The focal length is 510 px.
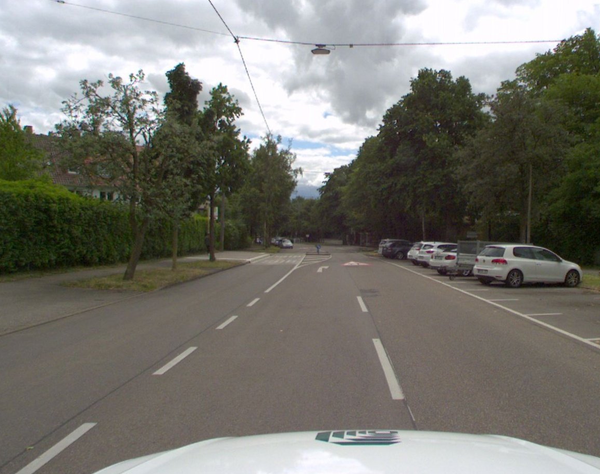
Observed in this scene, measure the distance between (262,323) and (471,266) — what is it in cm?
1220

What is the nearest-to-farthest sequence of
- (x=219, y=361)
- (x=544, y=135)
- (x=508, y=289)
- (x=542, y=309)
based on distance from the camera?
(x=219, y=361), (x=542, y=309), (x=508, y=289), (x=544, y=135)

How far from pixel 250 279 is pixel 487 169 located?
1444 centimetres

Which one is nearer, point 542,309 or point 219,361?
point 219,361

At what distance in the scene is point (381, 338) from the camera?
25.6ft

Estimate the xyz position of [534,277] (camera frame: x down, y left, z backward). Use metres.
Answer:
(1.36, -8.02, -16.69)

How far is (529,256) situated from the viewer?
16.8 meters

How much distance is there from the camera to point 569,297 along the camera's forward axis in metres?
13.6

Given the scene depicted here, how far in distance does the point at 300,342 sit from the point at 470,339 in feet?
8.48

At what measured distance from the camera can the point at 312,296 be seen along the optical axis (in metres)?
13.8

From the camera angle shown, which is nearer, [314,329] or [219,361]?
[219,361]

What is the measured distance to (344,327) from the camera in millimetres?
8802

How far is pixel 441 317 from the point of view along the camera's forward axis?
9.60 metres

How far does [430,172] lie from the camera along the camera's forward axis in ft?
117

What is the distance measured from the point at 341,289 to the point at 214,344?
8.40 metres

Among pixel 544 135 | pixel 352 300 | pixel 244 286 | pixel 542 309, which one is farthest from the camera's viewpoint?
pixel 544 135

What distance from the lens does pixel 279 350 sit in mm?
7082

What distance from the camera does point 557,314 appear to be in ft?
33.3

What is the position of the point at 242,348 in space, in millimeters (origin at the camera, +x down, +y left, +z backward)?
(1565, 815, -7293)

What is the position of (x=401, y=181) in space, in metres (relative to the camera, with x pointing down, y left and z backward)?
(-4.03, -7.43, -36.46)

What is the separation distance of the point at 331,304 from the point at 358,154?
54.3 m

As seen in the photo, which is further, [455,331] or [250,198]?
[250,198]

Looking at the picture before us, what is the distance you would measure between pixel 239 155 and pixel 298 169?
152ft
